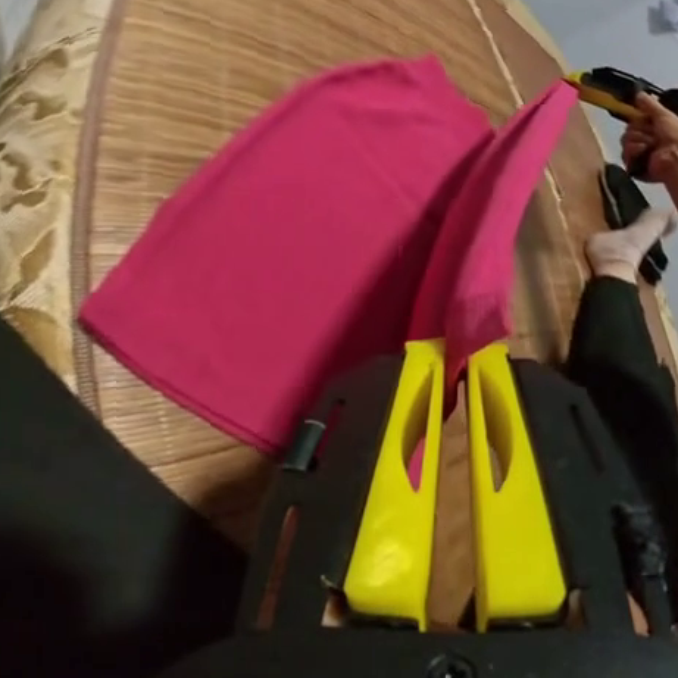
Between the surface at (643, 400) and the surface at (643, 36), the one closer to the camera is the surface at (643, 400).
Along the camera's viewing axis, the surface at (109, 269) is 0.330 m out.
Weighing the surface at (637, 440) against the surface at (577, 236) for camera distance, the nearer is the surface at (637, 440).
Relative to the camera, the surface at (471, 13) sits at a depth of 1.075 m.
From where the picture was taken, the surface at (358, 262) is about 0.482 m away.
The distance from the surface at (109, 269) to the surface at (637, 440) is 0.791 m.
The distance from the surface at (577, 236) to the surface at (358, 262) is 0.842 m.
